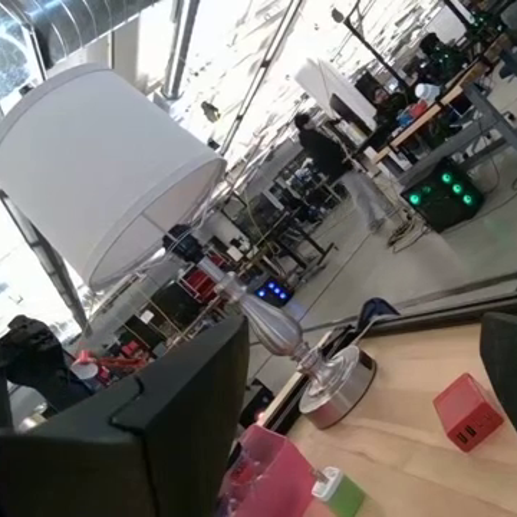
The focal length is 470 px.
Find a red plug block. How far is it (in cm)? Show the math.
Position in the image: (470, 418)
Edge pixels: (447, 389), (484, 437)
Span in pixels = √((484 − 447)² + (437 − 389)²) = 61 px
Real span ≈ 5.3 cm
Distance = focal length × real span ÷ span in pixels = 470 × 5.3 ÷ 61 = 40.8 cm
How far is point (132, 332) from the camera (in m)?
4.523
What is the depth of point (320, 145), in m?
3.885
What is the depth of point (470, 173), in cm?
408.8
